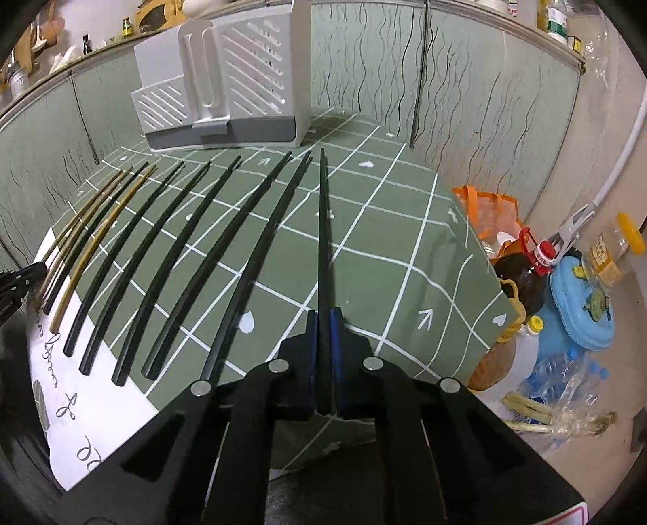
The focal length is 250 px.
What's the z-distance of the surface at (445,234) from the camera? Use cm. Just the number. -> 16.6
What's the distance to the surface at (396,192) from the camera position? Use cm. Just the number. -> 20.5
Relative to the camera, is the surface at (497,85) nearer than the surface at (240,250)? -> No
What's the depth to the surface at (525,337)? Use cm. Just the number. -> 33.9
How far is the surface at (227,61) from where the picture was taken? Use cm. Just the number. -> 18.5
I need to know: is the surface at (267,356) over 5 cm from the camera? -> Yes
